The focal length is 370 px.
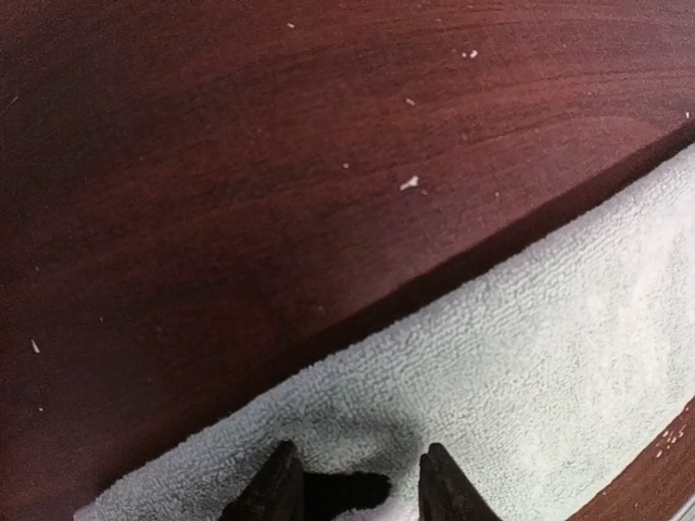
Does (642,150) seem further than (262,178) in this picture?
Yes

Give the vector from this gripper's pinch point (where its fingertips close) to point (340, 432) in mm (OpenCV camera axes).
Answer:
(-6, -9, 0)

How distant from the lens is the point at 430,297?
100 mm

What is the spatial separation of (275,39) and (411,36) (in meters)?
0.039

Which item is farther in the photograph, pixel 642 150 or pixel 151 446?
pixel 642 150

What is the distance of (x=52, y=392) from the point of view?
0.081m

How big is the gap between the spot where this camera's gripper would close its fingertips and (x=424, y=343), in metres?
0.038

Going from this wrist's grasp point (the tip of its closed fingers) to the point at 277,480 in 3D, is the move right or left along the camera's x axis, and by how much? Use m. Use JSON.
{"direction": "left", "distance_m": 0.019}

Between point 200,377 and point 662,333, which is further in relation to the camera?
point 662,333

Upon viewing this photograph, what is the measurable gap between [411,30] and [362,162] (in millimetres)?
45

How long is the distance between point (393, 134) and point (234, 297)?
6.0 cm

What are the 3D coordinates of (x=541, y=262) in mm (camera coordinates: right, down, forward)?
(55, -3, 100)

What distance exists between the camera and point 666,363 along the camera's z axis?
121 millimetres

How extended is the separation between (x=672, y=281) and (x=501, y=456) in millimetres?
104

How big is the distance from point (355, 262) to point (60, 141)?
92 millimetres

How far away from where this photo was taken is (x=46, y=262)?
0.256ft

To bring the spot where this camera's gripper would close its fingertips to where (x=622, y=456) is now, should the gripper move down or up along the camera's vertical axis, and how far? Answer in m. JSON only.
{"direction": "down", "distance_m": 0.032}

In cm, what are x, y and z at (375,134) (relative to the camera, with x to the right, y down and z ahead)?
(0.5, -3.6, 9.2)

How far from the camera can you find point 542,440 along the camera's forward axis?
0.108m

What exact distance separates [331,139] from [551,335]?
0.087m

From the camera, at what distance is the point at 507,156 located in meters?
0.100

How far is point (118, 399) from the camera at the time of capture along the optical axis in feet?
0.282

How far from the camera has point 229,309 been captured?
0.295 feet

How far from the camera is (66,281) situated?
8.0 centimetres

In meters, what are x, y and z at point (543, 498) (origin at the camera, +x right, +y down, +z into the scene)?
(0.074, 0.090, 0.112)
